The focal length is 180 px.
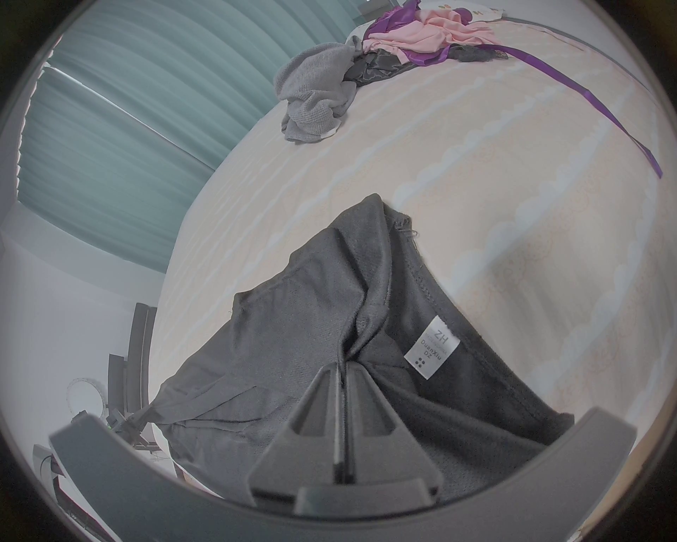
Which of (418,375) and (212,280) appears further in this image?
(212,280)

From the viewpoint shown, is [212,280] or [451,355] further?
[212,280]

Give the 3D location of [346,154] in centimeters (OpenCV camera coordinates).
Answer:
(1.0, -13.9, 19.4)

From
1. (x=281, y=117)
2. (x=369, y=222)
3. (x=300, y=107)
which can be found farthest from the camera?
(x=281, y=117)

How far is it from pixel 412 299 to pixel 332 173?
167 mm

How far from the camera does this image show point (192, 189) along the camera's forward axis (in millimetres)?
1254

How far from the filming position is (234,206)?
0.35m

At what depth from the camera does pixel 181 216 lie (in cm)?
140.5

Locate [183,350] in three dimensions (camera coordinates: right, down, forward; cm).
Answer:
(-32.2, 16.4, 29.1)

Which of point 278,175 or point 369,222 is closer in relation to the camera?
point 369,222

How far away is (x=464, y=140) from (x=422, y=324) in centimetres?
15.8

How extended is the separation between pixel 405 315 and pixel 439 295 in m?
0.02

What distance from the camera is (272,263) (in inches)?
7.78

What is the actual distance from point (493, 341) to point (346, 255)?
0.10m

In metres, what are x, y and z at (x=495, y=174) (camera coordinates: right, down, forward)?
(0.115, -0.071, 0.097)

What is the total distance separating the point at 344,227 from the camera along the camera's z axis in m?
0.13

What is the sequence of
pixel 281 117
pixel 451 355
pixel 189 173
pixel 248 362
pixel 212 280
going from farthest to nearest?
pixel 189 173 > pixel 281 117 > pixel 212 280 > pixel 248 362 > pixel 451 355

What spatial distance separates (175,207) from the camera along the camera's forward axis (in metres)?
1.30

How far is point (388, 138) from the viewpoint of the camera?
0.548 feet

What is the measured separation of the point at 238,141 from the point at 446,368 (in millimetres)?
1668

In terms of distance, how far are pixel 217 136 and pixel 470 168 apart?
163.1 centimetres

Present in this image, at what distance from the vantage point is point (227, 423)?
0.15 meters

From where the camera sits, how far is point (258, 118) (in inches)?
40.02
